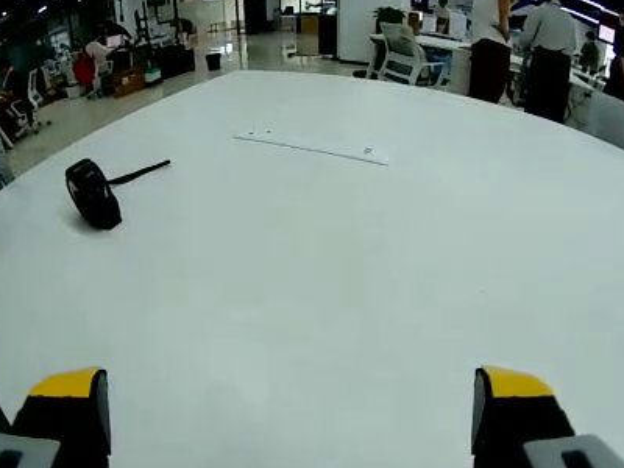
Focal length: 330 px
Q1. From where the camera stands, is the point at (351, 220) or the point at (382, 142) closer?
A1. the point at (351, 220)

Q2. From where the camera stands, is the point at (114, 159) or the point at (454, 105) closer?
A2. the point at (114, 159)

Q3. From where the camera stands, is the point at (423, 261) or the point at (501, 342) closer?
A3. the point at (501, 342)

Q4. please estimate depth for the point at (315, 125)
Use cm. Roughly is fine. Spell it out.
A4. sixty-five centimetres

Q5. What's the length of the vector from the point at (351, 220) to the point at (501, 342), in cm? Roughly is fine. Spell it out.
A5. twenty-three centimetres

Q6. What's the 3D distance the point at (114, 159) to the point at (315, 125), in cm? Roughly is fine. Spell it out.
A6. forty-two centimetres

